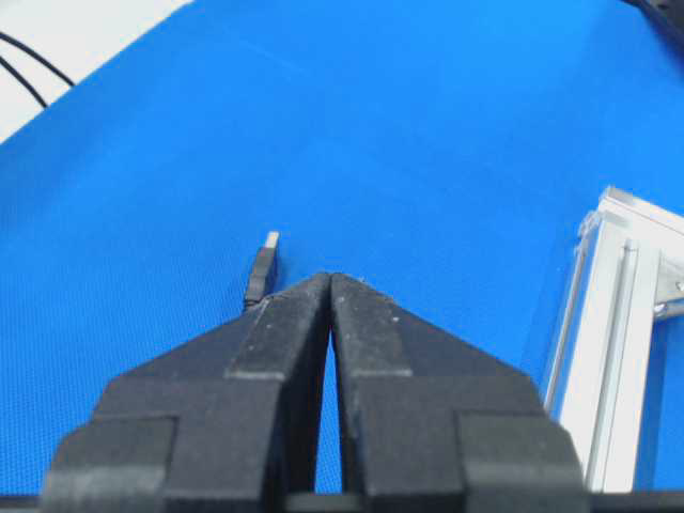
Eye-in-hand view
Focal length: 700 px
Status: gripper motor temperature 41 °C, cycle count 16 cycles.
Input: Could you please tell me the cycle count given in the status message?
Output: 16 cycles.
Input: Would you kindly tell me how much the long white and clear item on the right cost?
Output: I can't tell its price from the photo.
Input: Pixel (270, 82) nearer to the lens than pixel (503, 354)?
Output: no
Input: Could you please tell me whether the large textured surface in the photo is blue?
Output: Yes, the large textured surface is blue.
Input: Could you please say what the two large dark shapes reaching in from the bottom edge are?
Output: The gripper's fingers.
